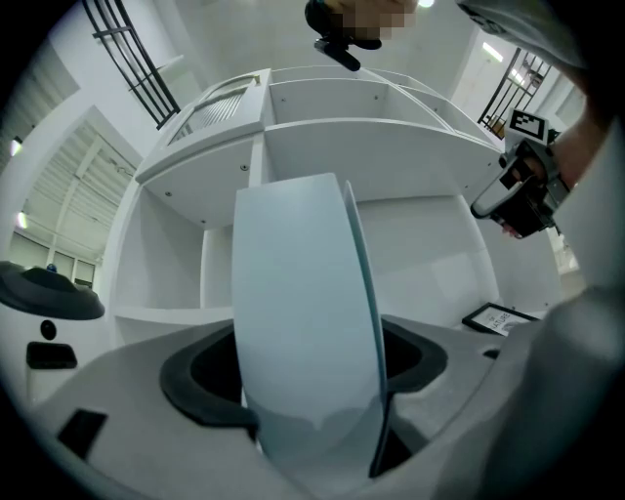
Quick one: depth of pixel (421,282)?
I'd estimate 33.1 centimetres.
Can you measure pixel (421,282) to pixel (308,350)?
About 40.0 centimetres.
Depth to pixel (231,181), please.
It's 24.9 centimetres away.
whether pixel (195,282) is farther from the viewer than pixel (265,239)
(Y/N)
Y
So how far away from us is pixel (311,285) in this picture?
Roughly 6.9 centimetres from the viewpoint.
